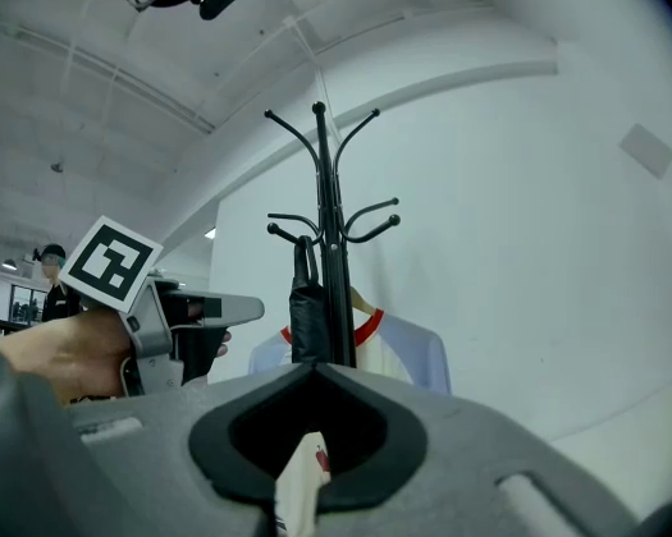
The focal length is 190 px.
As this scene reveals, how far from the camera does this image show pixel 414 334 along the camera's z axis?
397 millimetres

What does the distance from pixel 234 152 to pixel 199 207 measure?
24.30 inches

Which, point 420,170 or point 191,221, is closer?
point 420,170

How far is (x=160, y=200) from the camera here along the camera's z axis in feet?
8.512

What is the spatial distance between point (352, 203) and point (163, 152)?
11.342ft

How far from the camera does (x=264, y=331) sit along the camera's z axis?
32.87 inches

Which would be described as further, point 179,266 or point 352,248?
point 179,266

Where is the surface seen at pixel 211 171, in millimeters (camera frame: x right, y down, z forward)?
(-1239, -988, 1594)

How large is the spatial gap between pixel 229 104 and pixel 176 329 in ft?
8.875

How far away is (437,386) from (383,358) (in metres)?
0.131

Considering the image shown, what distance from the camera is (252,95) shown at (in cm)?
158.3

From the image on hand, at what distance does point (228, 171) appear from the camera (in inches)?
54.47

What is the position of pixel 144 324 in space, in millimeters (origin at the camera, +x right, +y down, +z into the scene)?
(-138, 42, 99)

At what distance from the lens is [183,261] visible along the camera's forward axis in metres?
3.392

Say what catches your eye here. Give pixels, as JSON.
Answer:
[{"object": "small white tag", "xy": [302, 490]}]

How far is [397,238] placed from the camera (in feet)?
2.151

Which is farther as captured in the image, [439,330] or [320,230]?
[439,330]

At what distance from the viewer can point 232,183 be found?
1.265 metres
